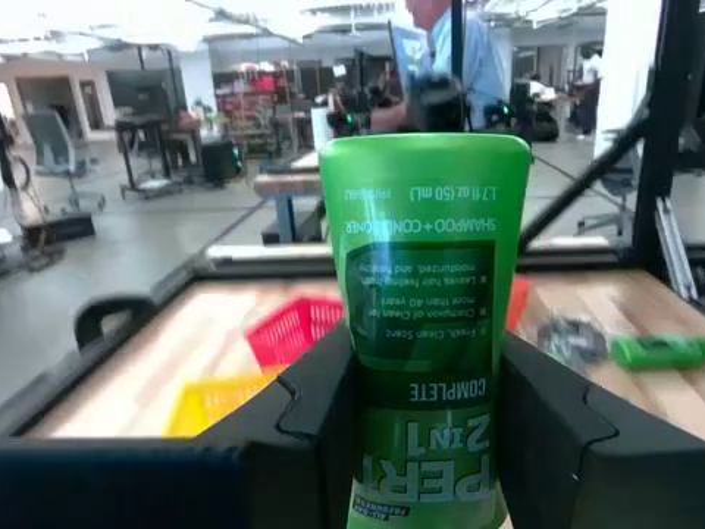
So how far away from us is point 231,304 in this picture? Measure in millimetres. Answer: 719 millimetres
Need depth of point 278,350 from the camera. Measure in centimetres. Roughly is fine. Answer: 48 centimetres
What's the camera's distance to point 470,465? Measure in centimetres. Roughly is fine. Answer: 8 centimetres
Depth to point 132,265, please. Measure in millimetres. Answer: 3615 millimetres
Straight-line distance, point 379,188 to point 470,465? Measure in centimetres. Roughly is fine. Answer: 5 centimetres
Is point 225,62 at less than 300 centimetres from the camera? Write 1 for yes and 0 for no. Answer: 0
